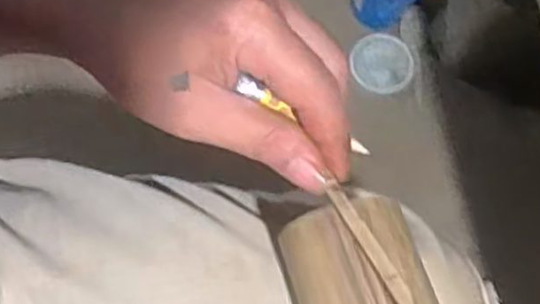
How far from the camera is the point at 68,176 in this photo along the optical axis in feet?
1.373

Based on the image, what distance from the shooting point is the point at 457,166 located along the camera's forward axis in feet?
3.385

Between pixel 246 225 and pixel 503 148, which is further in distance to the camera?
pixel 503 148

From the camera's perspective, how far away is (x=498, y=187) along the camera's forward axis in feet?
3.330

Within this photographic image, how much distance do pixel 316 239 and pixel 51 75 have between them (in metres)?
0.743

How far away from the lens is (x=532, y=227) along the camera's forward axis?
100.5cm

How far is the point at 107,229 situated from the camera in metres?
0.383

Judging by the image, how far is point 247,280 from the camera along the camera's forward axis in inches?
14.20

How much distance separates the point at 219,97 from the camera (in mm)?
295

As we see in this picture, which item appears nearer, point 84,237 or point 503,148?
point 84,237

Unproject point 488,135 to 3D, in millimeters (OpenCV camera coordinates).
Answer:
(290, -25, 1004)

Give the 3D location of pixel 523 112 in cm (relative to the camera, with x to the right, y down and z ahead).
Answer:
(32.6, -5.4, 97.5)

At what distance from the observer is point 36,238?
0.380 meters

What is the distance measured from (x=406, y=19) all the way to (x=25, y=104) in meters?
0.549

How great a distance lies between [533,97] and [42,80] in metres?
0.657

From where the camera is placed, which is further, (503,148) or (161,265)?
(503,148)

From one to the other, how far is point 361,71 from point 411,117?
9.4 cm

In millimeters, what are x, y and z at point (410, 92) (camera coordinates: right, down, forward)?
(193, -84, 1021)

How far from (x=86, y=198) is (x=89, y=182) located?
1.4cm

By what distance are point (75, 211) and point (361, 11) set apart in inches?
27.75

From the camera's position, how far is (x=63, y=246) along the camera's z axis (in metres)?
0.376
